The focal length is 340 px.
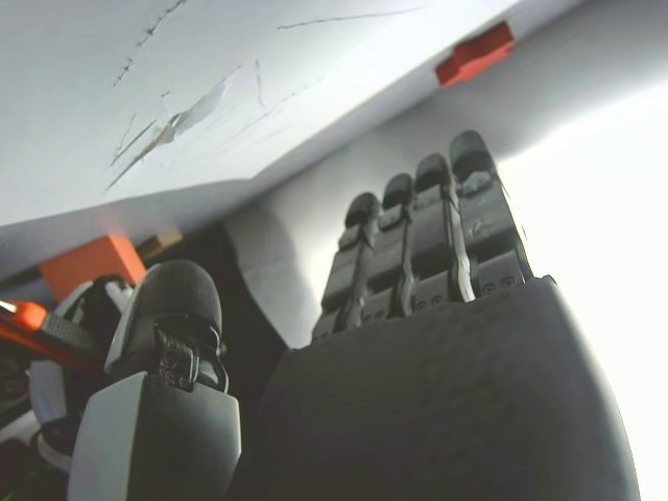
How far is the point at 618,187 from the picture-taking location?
0.346m

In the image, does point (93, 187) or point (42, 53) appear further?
point (93, 187)

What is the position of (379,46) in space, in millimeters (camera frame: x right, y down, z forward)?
(11, -110, 171)

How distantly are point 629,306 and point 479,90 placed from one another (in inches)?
11.36

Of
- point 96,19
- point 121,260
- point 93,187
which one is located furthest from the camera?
point 121,260

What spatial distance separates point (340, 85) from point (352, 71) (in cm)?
1.2

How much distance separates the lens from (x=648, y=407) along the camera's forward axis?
15.98 inches

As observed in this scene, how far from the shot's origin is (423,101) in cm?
37.9

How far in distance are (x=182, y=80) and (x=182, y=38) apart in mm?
23

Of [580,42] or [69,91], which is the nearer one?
[69,91]

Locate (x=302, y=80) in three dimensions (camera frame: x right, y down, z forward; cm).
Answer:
(-2.7, -9.0, 16.7)

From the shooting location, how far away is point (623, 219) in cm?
35.4

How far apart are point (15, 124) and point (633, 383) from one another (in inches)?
21.95

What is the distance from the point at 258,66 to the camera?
5.33 inches

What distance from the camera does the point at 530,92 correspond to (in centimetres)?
34.1

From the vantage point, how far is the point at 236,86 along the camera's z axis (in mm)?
142

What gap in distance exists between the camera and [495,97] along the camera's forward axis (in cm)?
35.4

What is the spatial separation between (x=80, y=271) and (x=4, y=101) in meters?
0.254

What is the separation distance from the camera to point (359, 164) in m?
0.431

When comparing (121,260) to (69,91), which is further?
(121,260)

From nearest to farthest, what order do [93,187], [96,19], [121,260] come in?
[96,19] → [93,187] → [121,260]

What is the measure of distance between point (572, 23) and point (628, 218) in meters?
0.197

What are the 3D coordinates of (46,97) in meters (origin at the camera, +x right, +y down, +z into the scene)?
(-0.087, -0.048, 0.094)
